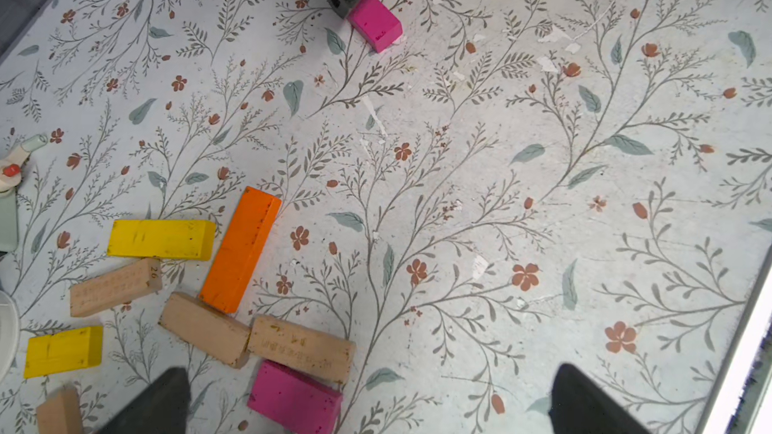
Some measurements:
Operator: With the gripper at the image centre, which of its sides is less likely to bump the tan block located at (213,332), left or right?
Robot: right
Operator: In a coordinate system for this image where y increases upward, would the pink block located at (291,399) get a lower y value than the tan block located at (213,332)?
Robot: yes
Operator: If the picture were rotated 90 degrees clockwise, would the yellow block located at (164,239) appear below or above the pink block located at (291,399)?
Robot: above
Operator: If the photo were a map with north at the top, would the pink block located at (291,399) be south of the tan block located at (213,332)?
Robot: yes
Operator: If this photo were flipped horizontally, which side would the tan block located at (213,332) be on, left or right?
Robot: right
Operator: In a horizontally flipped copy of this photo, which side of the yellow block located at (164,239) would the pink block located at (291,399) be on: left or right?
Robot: left
